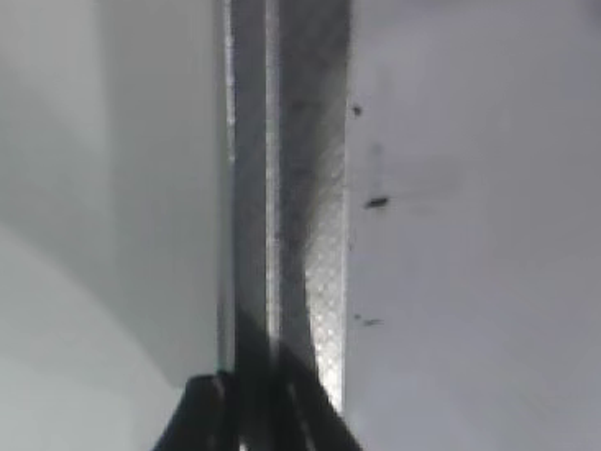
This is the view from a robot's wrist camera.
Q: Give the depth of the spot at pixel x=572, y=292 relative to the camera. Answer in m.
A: 0.133 m
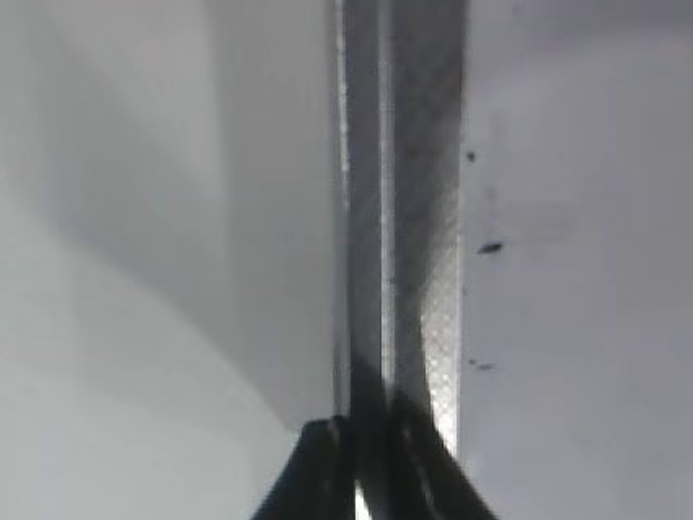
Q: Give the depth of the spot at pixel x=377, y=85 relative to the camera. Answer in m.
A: 0.109 m
